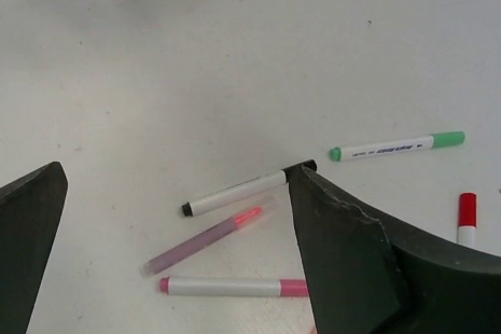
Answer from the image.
Q: What distance is the scattered markers at column 232, row 287 from the robot's fingertips? Measure in meters.
A: The gap is 0.209 m.
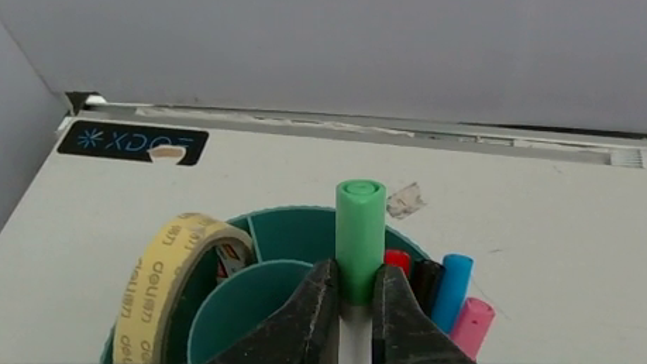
Q: What distance is the round teal organizer at column 268, row 220 from the robot's fingertips? Measure in meters.
A: The gap is 0.120 m.
